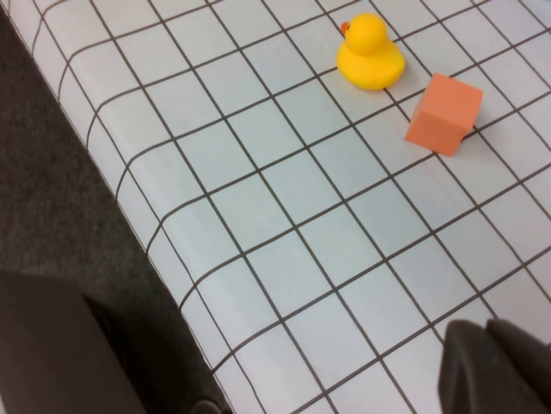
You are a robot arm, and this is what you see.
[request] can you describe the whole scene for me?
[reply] a yellow rubber duck and an orange cube sit next to each other on a white surface with a dark grid pattern. the surface curves down at its edge on the left, with a dark floor beyond it. dark parts that look like a gripper show at the bottom corners.
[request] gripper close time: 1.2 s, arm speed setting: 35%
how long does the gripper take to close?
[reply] 1.2 s
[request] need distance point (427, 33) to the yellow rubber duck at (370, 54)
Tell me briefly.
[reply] Somewhere around 7.8 cm.
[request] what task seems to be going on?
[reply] maybe picking up or moving the small objects, but it's not clear
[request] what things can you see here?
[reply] yellow rubber duck, orange cube, white grid-patterned surface, dark gripper parts
